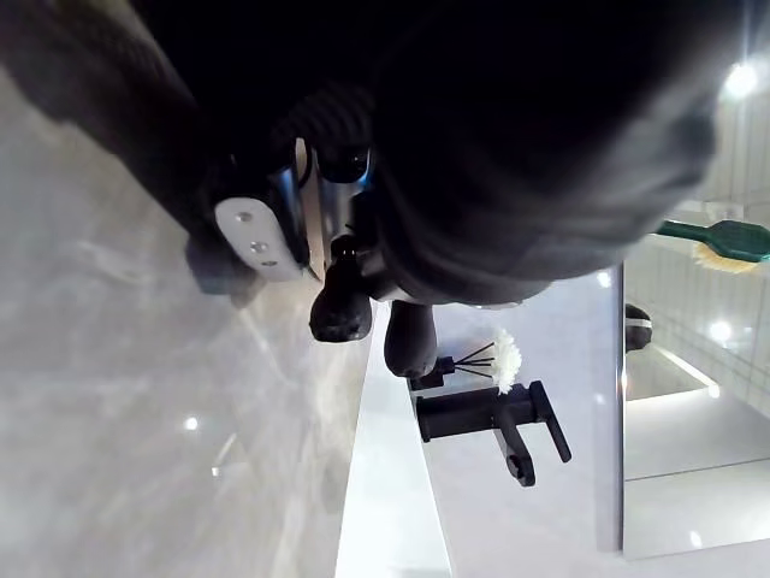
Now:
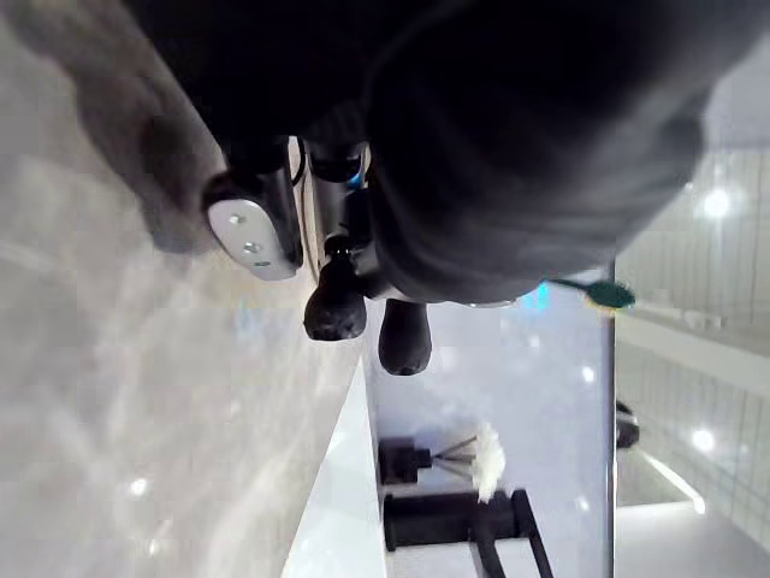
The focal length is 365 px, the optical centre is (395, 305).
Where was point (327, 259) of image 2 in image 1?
on the gripper
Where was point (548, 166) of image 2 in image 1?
on the gripper
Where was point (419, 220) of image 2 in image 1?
on the gripper
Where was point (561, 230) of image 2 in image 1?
on the gripper
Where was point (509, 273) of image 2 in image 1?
on the gripper
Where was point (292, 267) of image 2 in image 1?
on the gripper
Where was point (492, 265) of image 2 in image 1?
on the gripper
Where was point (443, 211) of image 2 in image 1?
on the gripper
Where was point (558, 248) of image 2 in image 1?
on the gripper
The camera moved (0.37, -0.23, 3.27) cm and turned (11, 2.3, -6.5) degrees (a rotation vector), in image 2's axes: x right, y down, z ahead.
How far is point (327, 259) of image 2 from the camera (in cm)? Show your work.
Same point in image 1: it moves with the camera, so can't triangulate
Depth by eye ~ 11.2 cm
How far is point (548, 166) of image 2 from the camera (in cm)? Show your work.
Same point in image 1: it moves with the camera, so can't triangulate
Depth by eye ~ 5.1 cm
